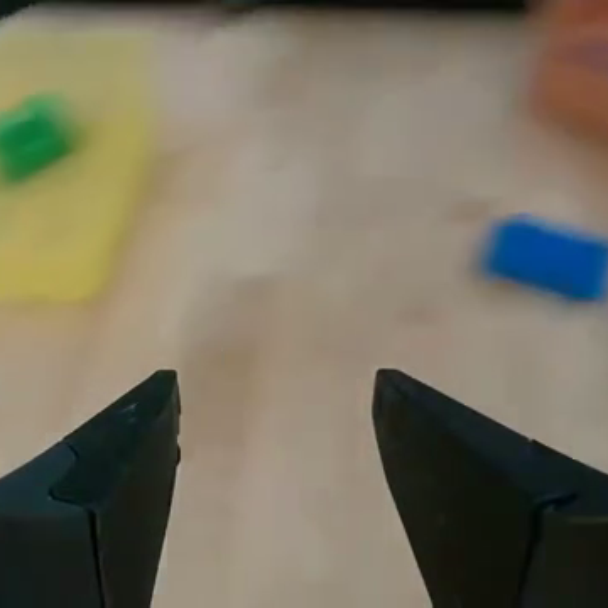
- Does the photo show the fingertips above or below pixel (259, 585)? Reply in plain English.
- The fingertips appear above pixel (259, 585) in the photo.
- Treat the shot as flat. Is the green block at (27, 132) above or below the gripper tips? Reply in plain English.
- The green block at (27, 132) appears above the gripper tips in the shot.
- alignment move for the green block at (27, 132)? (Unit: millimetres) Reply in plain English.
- In the wrist camera view, aligning the jaws with the green block at (27, 132) takes a move of 148 mm to the left and 42 mm up.
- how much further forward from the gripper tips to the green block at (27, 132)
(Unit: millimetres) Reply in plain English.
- The axial distance from the jaws to the green block at (27, 132) is 300 mm.
